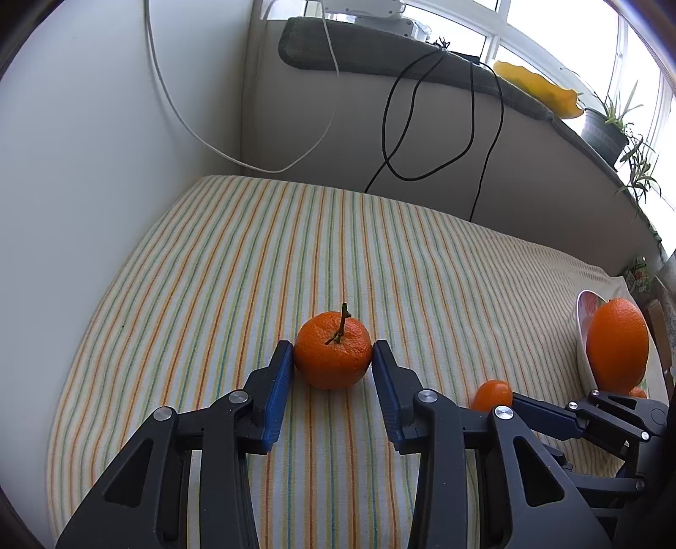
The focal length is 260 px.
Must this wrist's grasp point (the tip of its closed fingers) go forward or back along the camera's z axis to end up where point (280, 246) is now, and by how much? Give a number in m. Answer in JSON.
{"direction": "forward", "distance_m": 0.051}

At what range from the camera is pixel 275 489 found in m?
0.082

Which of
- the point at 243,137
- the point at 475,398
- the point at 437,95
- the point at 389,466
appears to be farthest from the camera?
the point at 243,137

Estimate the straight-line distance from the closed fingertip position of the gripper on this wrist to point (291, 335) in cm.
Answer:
2.4

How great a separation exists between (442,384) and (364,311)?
0.066 m

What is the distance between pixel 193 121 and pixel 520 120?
1.469 feet

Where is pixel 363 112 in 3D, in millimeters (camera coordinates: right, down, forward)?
(41, -228, 295)

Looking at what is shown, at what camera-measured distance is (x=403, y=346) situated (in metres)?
0.145

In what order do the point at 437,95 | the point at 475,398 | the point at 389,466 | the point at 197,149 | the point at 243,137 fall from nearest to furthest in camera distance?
1. the point at 389,466
2. the point at 475,398
3. the point at 197,149
4. the point at 437,95
5. the point at 243,137

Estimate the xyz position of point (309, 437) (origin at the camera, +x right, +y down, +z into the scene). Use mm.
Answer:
(-11, 72, 103)

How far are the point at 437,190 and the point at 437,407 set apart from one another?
1.238 feet

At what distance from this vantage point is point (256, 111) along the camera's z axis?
1.012ft

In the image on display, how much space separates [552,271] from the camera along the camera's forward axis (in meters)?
0.238

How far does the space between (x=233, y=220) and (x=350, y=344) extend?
0.143m

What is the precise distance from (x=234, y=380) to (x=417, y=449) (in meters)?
0.090

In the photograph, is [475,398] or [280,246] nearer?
[475,398]

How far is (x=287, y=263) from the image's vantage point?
17.2cm

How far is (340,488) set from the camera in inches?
3.43

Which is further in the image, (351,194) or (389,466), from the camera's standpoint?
(351,194)

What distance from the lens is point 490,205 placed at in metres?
0.391

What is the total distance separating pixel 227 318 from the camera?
0.138 metres

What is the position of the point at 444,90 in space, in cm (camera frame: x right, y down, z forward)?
(15.1, -25.9, 25.8)

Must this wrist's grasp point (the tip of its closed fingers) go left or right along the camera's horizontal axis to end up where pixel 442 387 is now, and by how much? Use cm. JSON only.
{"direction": "right", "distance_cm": 6.3}

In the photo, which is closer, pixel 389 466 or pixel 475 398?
pixel 389 466

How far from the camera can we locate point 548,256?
0.260 metres

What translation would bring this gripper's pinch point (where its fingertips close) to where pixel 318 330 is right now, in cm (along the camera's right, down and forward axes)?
(-0.6, -1.3, -1.7)

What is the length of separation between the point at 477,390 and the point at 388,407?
3.46 inches
